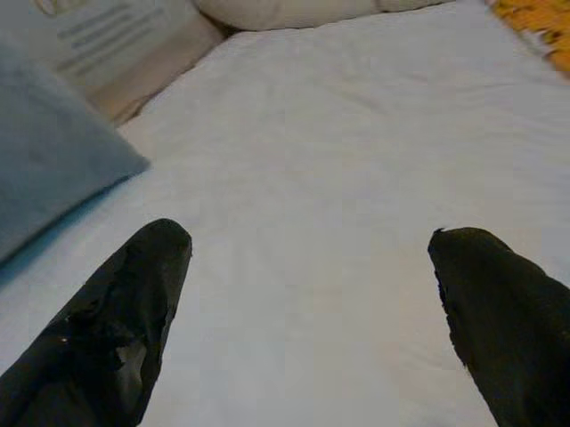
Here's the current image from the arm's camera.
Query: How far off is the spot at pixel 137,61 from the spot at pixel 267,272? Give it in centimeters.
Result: approximately 62.7 cm
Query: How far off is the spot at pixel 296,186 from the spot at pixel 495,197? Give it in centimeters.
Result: approximately 20.5 cm
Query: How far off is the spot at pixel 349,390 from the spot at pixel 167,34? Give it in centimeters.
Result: approximately 85.3 cm
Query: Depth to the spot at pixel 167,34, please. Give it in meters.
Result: approximately 0.831 m
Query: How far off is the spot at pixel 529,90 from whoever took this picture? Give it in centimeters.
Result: approximately 48.7 cm
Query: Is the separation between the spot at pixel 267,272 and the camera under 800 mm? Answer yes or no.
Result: yes
